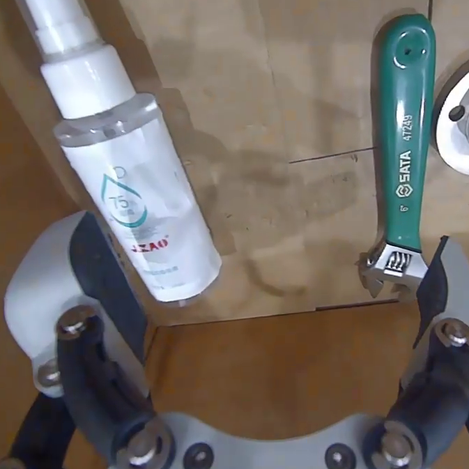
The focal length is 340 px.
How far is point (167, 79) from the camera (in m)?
0.140
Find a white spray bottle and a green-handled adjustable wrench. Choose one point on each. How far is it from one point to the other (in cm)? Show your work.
White spray bottle: at (113, 135), depth ≈ 11.5 cm
Green-handled adjustable wrench: at (407, 53), depth ≈ 12.4 cm
Difference across the image ≈ 11.2 cm
Depth difference = 12.4 − 11.5 = 0.9 cm
Straight-line distance = √(difference across the image² + depth difference²) = √(11.2² + 0.9²) = 11.2 cm
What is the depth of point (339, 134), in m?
0.153
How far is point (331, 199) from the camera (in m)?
0.174
